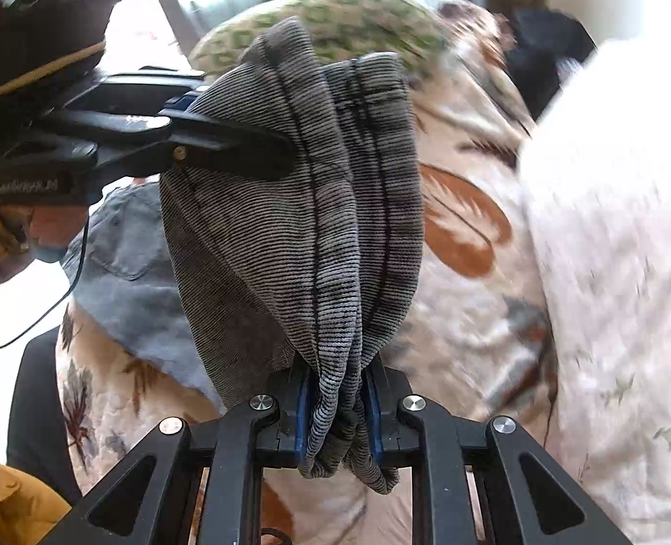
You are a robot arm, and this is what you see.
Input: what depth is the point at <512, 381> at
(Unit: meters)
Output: 0.239 meters
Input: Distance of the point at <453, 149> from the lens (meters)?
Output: 0.386 meters
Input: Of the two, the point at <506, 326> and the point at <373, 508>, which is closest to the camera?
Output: the point at <373, 508>
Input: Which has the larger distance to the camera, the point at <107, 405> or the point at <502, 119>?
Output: the point at <502, 119>
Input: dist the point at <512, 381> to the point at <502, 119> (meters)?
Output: 0.368 meters
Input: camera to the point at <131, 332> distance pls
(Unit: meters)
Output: 0.287 meters
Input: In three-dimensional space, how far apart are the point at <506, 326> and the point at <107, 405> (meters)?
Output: 0.503 meters
